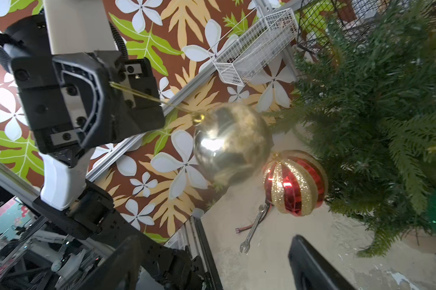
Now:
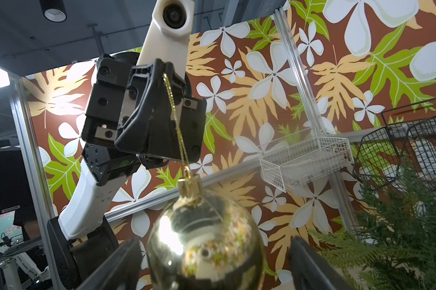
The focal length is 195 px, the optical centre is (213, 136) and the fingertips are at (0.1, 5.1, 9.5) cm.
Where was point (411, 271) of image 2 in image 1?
[335, 112]
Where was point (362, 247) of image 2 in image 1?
[302, 109]
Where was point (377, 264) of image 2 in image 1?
[314, 116]
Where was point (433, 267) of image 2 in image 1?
[346, 103]
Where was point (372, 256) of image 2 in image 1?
[308, 113]
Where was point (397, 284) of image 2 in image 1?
[327, 125]
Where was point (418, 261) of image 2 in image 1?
[338, 102]
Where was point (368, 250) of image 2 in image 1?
[303, 110]
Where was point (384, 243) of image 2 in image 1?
[318, 98]
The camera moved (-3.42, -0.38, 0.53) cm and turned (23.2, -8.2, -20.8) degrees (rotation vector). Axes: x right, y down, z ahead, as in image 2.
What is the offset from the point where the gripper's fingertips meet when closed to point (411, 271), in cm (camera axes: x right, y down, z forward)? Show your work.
Match in image 1: (335, 112)
Lens distortion: small
With the camera's turn undone = (335, 112) rotated by (-23.2, 8.2, 20.8) degrees = (376, 255)
Shift in x = 376 - 411 = -35 px
Pixels from centre = 376 - 213 = 163 px
Depth = (focal length · move right - pixels from centre · move ahead) / shift = (195 · (-3.42) - 163 · 0.53) / (-35) = (-666.9 - 86.39) / (-35) = -753.29 / (-35) = 21.5 cm
Right of the camera ≈ 21.9 cm
Down from the camera ≈ 14.0 cm
From the fingertips = (right, down, depth) - fingertips = (21.9, 14.0, 21.5) - (0.1, 5.1, 9.5) = (21.8, 8.9, 12.0) cm
Between the fingers? no
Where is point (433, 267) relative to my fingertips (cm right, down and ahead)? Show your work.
Match in image 1: (346, 103)
Lens distortion: small
With the camera's turn undone = (346, 103) rotated by (-23.2, 8.2, 20.8) degrees = (391, 249)
Shift in x = 391 - 433 = -42 px
Pixels from centre = 391 - 213 = 178 px
Depth = (focal length · move right - pixels from centre · move ahead) / shift = (195 · (-3.42) - 178 · 0.53) / (-42) = (-666.9 - 94.34) / (-42) = -761.24 / (-42) = 18.1 cm
Right of the camera ≈ 20.5 cm
Down from the camera ≈ 11.4 cm
From the fingertips = (right, down, depth) - fingertips = (20.5, 11.4, 18.1) - (0.1, 5.1, 9.5) = (20.4, 6.3, 8.6) cm
Between the fingers? no
